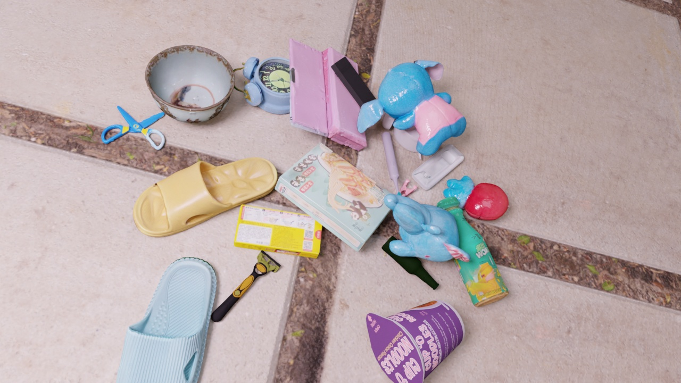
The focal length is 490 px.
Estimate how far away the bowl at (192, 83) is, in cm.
94.0
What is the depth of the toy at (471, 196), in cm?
99.3
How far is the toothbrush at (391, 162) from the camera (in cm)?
98.1
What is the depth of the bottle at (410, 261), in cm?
90.2
